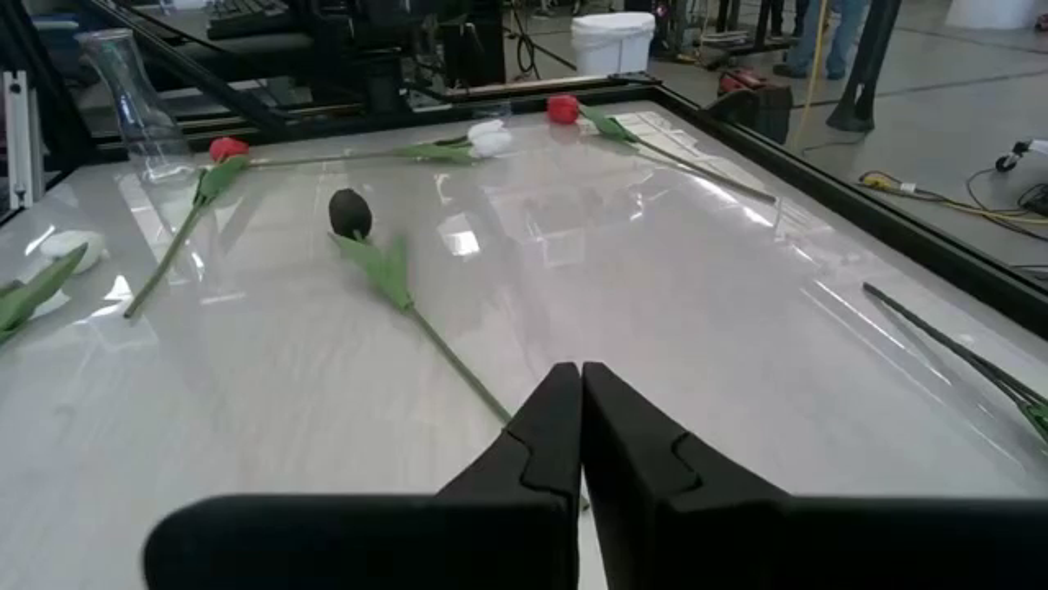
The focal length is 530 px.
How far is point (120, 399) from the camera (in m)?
0.292
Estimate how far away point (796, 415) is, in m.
0.267
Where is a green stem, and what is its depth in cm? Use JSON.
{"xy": [198, 210], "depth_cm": 48.7}
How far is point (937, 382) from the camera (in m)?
0.281
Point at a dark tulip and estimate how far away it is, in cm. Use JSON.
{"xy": [347, 207], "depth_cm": 41.2}
